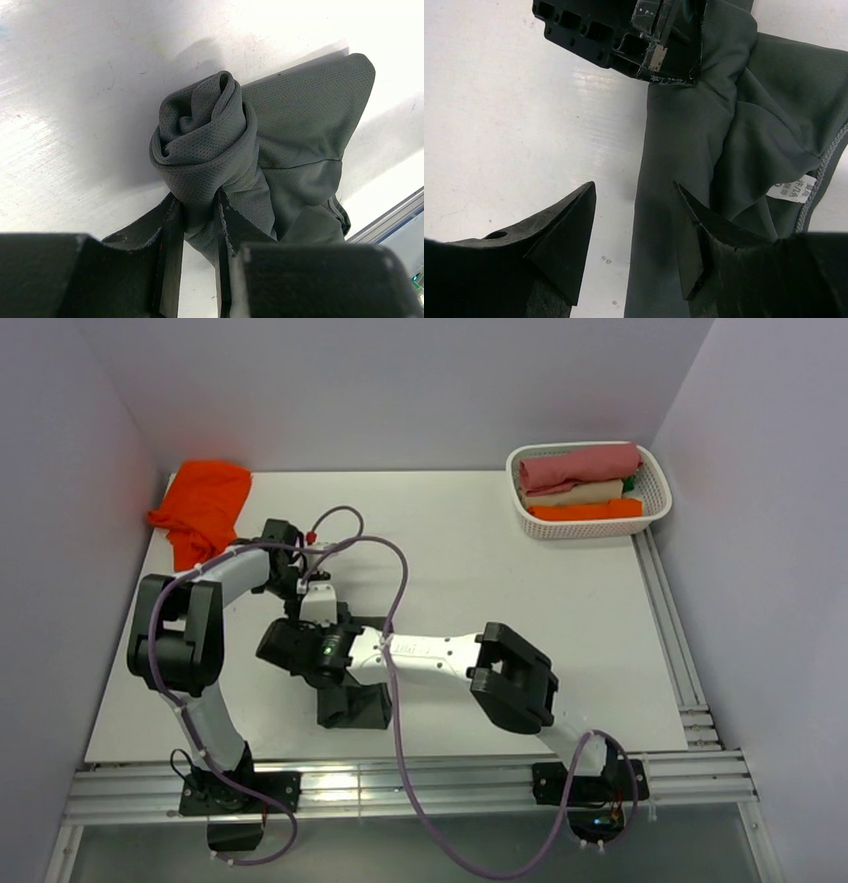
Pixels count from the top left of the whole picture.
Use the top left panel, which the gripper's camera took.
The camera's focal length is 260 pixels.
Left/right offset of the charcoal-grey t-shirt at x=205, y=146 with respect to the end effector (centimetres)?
0.4cm right.
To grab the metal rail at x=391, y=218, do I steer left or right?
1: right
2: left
1: right
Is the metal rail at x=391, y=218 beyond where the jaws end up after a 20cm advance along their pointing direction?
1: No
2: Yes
1: No
